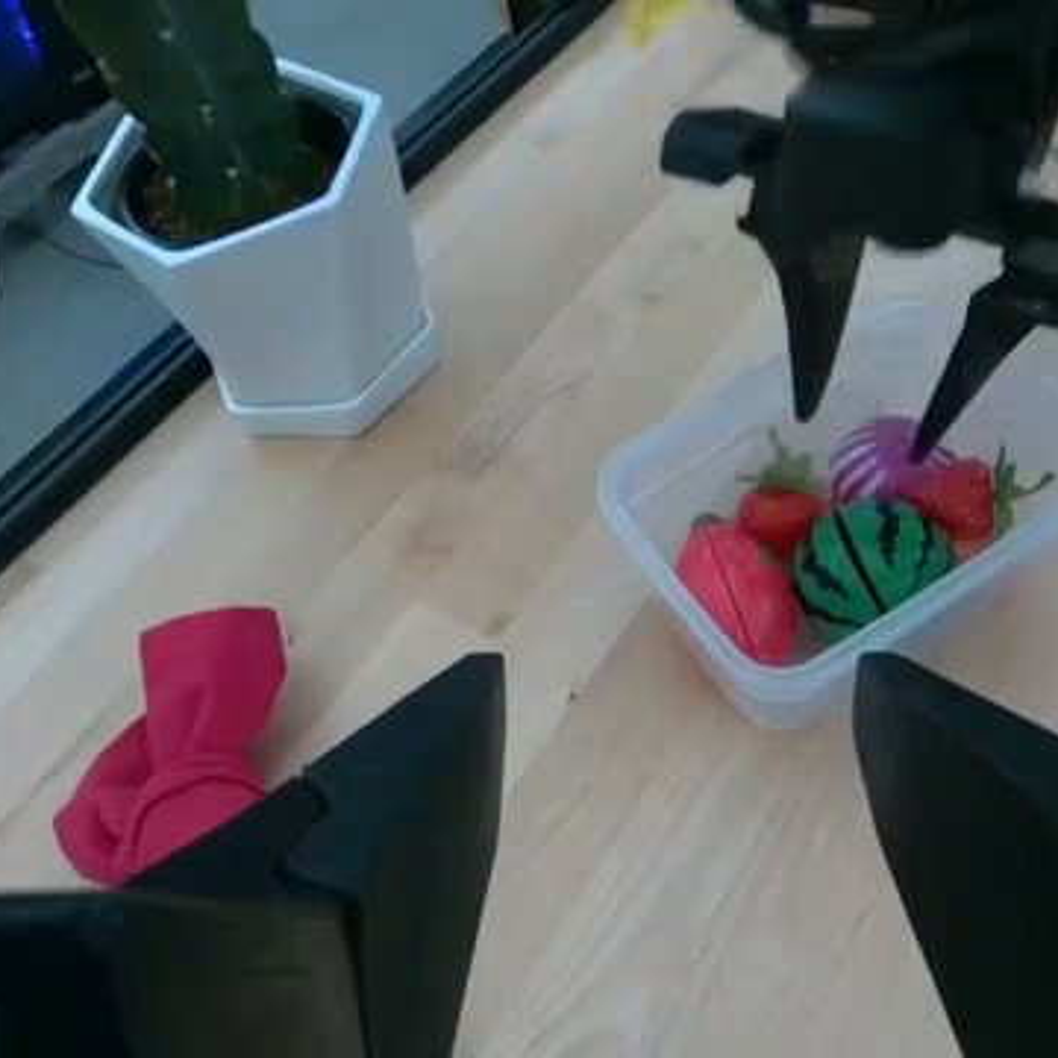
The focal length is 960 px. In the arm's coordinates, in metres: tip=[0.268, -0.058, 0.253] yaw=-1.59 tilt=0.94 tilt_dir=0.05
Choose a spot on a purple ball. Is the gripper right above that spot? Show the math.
Purple ball: at (886, 451)
Where the gripper would land: (704, 1018)
Gap right in the picture ≈ 0.090 m
Gap up in the picture ≈ 0.211 m
Picture right, in the arm's axes = (cos(yaw), sin(yaw)) = (cos(-1.59), sin(-1.59)) = (-0.019, -1.000)
Picture up, in the arm's axes = (-sin(yaw), cos(yaw)) = (1.000, -0.019)
Move = gap right · picture right + gap up · picture up = 0.090 · (-0.019, -1.000) + 0.211 · (1.000, -0.019) = (0.209, -0.094) m
Target = tip + move = (0.268, -0.058) + (0.209, -0.094) = (0.477, -0.152) m
Length of the move = √(0.209² + (-0.094)²) = 0.229 m
Lined up (within 0.02 m)? 0.229 ≥ 0.02, so no
